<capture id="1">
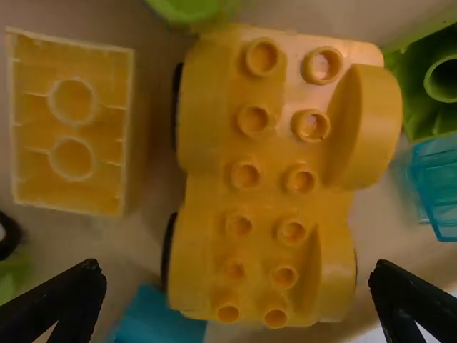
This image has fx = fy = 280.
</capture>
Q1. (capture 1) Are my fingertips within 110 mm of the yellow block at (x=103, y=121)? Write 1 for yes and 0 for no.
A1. 1

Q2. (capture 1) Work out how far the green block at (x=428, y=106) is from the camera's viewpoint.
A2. Maybe 90 mm.

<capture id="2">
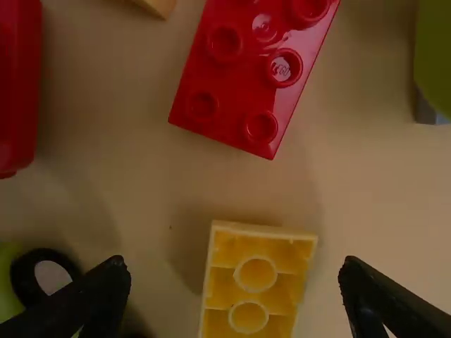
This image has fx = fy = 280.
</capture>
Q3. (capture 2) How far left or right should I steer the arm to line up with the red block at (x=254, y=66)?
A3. My estimate is 6 mm to the right.

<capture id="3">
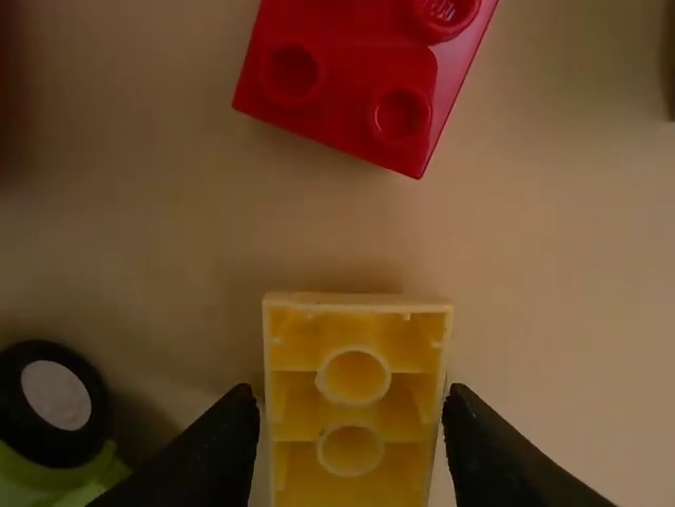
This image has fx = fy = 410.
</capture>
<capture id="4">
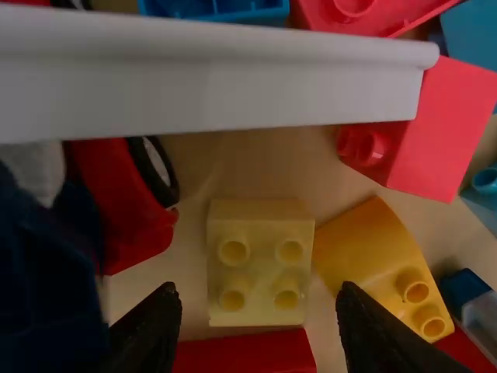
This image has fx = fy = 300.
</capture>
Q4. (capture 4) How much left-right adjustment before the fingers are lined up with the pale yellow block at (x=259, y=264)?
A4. Should be 1 mm to the right.

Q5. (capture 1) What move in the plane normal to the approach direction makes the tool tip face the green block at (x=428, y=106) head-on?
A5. Shift it 63 mm to the right and 53 mm up.

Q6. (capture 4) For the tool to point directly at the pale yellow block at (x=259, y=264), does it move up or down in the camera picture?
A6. Should be up.

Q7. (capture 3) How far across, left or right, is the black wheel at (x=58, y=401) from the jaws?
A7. I'd say 58 mm to the left.

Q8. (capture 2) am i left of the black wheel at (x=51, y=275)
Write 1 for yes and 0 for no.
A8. 0

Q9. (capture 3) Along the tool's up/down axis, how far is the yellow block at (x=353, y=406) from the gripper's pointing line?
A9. Offset is 9 mm up.

